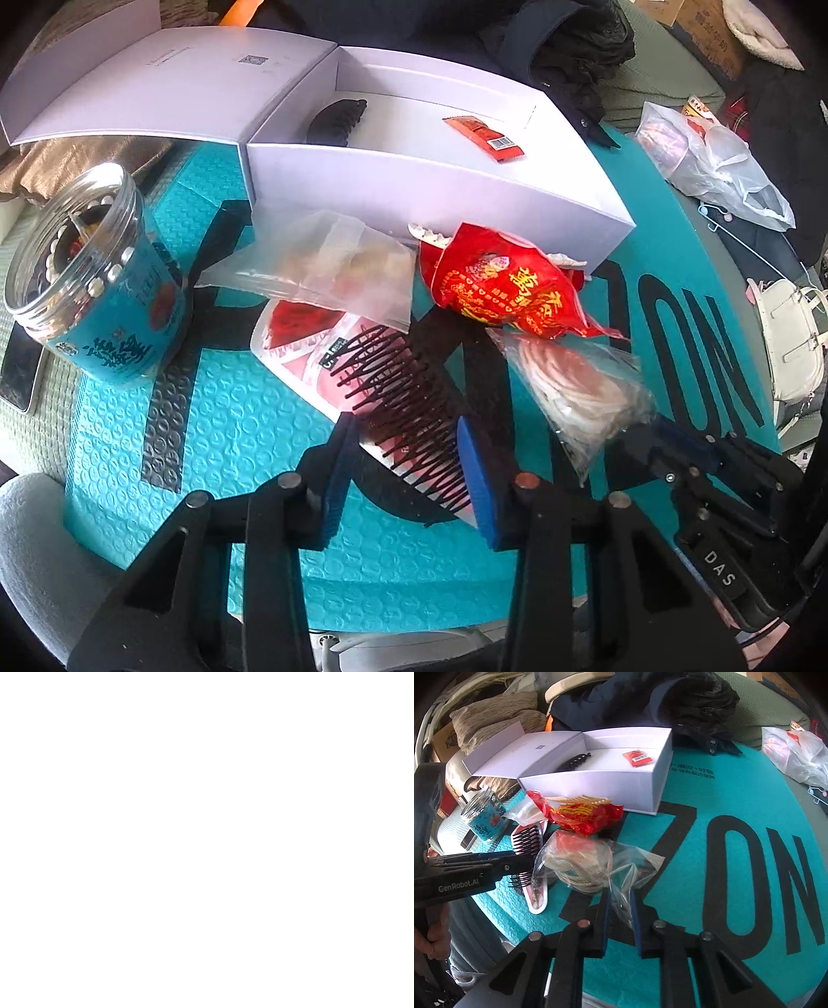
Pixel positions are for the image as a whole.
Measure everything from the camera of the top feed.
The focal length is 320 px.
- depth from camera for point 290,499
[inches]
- 2.7 inches, roughly.
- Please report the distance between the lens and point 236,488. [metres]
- Somewhere near 0.108 metres.
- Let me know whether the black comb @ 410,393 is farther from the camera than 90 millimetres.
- yes
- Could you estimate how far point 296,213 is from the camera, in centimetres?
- Depth: 13.9 centimetres.
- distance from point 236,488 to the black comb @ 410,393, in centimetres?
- Somewhere around 8.7 centimetres.
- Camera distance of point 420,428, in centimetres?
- Its depth is about 13.1 centimetres.
